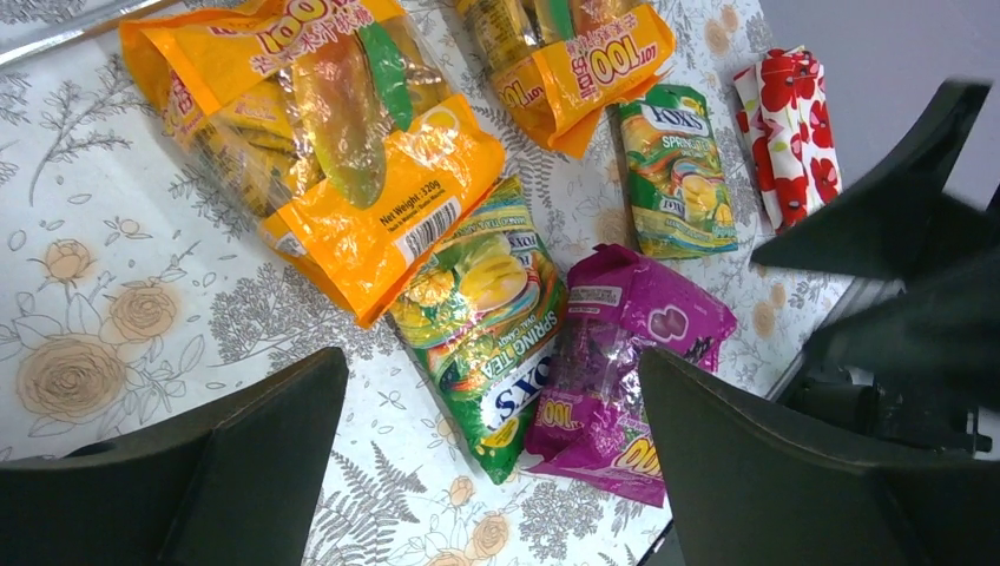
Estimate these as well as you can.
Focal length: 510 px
Q1. Can you tell how far the purple candy bag at (640,309) is from the camera?
A. 12.8 inches B. 6.7 inches C. 24.3 inches D. 46.5 inches
A1. A

Q2. How far from the tips of my gripper is the orange bag at (296,89)?
A. 6.7 inches B. 4.2 inches
A2. A

Q3. The purple candy bag at (640,309) left of the gripper?
A. No B. Yes
A3. A

